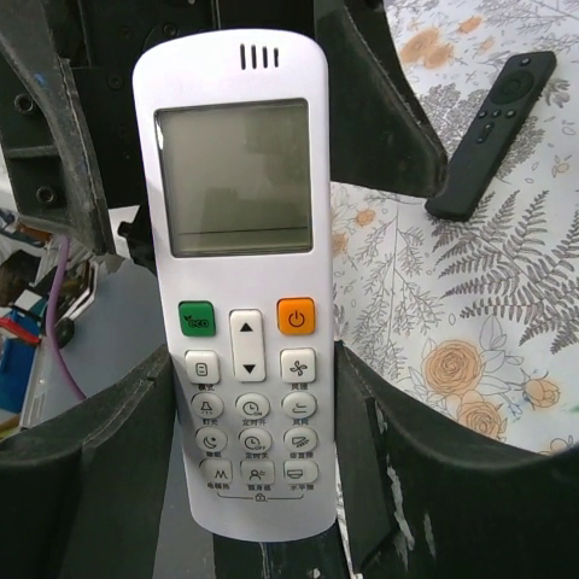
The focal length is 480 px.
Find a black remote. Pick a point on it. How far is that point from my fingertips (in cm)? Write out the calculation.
Where the fingertips would meet: at (256, 355), depth: about 14.9 cm
Black remote: at (486, 141), depth: about 36.4 cm
Ahead = object depth - fingertip depth = 36.4 - 14.9 = 21.5 cm
Right of the fingertips: about 17.6 cm
Down from the fingertips: about -13.8 cm
Distance = sqrt(ahead^2 + right^2 + down^2) = sqrt(21.5^2 + 17.6^2 + (-13.8)^2) = 31.0 cm
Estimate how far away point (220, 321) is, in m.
0.127
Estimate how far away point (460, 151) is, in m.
0.380
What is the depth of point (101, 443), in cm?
7.6
